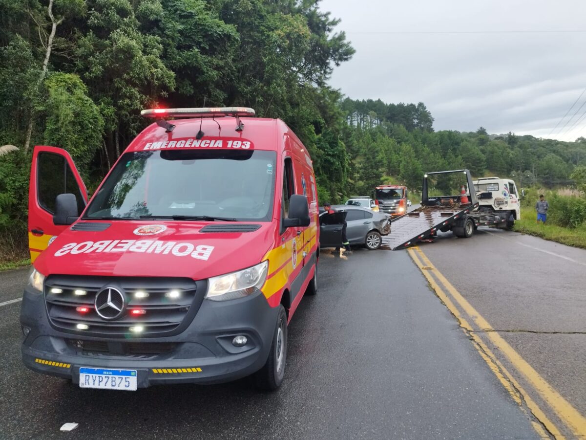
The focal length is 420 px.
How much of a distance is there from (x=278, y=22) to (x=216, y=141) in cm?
1659

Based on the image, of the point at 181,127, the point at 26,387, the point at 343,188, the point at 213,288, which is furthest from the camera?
the point at 343,188

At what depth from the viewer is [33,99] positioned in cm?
1111

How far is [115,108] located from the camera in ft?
42.7

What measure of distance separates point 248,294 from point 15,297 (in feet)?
18.5

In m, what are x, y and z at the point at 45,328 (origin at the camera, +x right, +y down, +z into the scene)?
(-1.76, 0.77, 3.00)

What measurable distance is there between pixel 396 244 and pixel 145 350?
1188 centimetres

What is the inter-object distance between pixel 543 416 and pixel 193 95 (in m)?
17.0

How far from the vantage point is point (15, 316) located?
223 inches

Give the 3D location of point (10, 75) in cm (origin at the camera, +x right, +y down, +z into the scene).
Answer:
(-735, -375, 1098)

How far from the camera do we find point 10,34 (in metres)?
11.7

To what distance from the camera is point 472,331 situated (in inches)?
203

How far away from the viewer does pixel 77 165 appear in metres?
12.2

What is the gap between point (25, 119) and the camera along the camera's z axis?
1169cm

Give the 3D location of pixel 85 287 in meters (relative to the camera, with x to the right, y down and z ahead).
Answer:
(-1.44, 0.47, 2.93)

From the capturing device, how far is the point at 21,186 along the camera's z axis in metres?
10.9

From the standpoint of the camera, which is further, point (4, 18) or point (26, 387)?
point (4, 18)

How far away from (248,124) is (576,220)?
62.8ft

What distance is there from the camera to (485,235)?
17.9 meters

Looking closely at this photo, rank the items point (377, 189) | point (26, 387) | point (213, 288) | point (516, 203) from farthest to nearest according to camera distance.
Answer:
point (377, 189) → point (516, 203) → point (26, 387) → point (213, 288)

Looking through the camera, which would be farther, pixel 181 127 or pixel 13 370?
pixel 181 127

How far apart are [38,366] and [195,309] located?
3.97 ft
